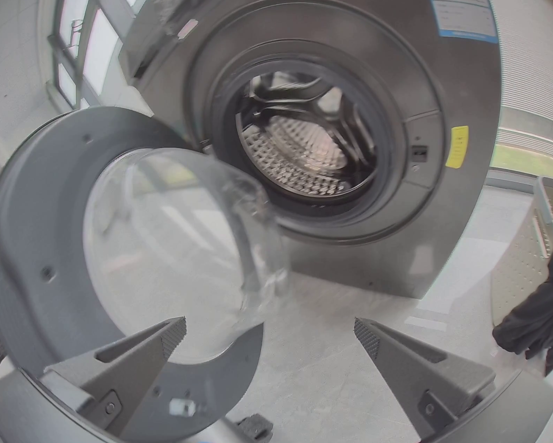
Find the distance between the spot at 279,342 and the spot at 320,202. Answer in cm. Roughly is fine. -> 45 cm.
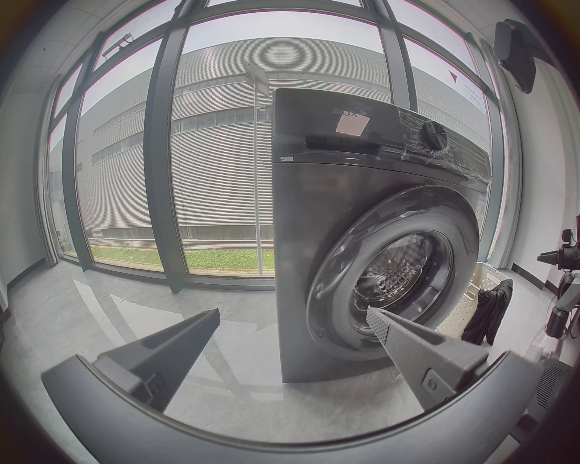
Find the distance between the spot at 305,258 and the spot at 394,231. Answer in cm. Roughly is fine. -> 17 cm.
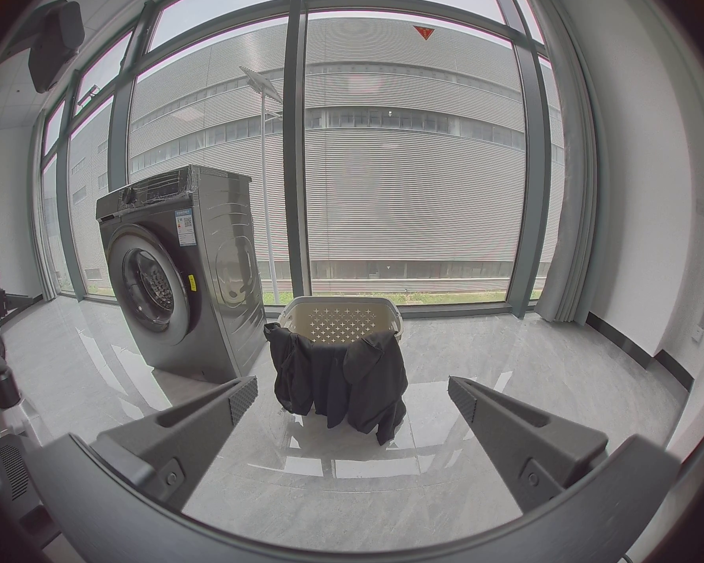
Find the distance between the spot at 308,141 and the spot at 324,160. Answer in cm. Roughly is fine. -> 14 cm.
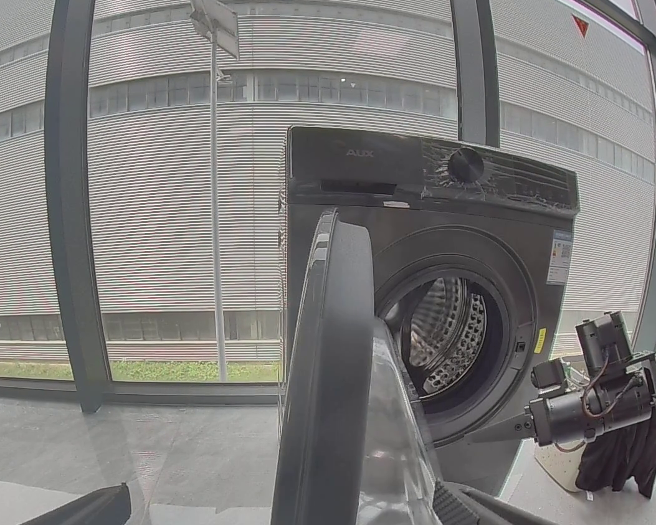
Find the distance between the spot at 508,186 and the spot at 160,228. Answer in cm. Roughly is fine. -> 106 cm.
